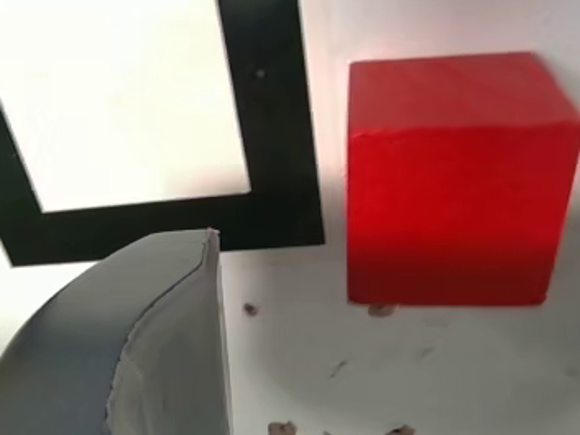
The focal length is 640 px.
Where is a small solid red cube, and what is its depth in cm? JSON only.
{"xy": [465, 143], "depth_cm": 10.9}
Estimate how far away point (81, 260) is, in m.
0.20
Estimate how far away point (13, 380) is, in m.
0.09
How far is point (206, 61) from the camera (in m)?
0.15
